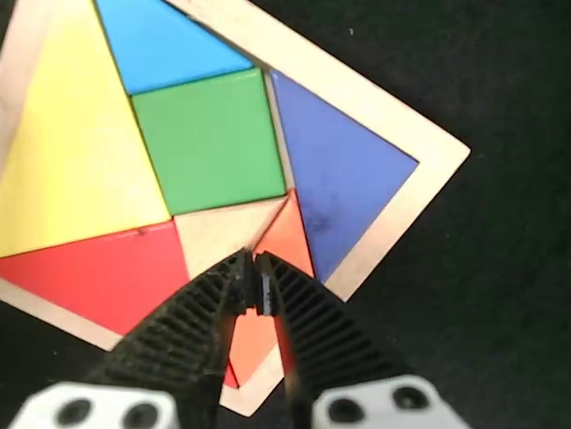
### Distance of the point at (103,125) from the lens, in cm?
11.7

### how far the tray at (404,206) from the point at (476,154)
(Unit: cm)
2.6

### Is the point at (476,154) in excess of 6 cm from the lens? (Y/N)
Y.

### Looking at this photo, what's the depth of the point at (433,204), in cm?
13.0

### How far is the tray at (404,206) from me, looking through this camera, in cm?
12.4

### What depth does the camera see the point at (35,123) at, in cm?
11.8

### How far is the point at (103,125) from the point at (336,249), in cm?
7.8

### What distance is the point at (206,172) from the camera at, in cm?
12.0

